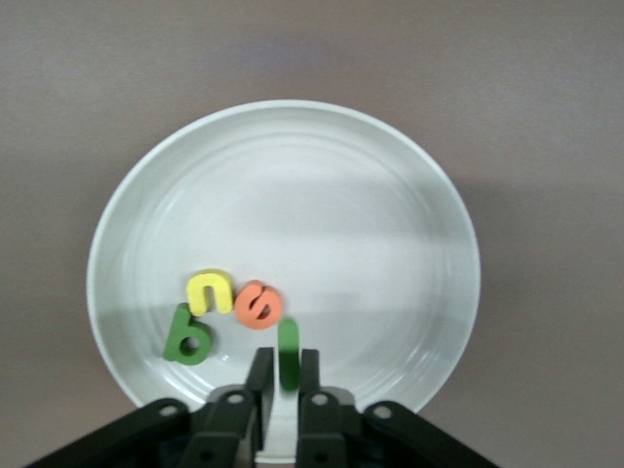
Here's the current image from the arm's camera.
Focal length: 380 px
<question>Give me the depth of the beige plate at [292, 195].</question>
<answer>approximately 7.9 in</answer>
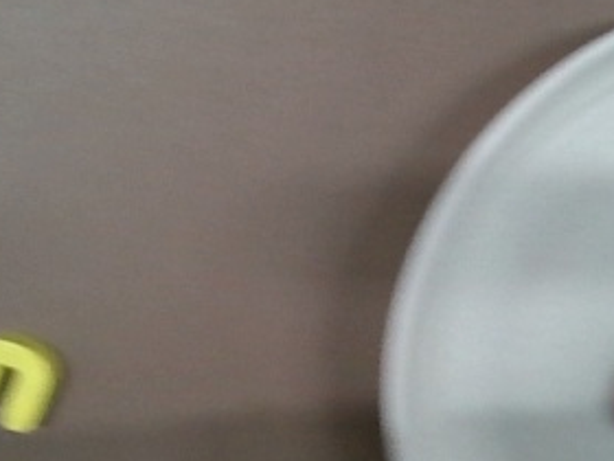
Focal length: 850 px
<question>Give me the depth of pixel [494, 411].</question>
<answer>approximately 9.2 in</answer>
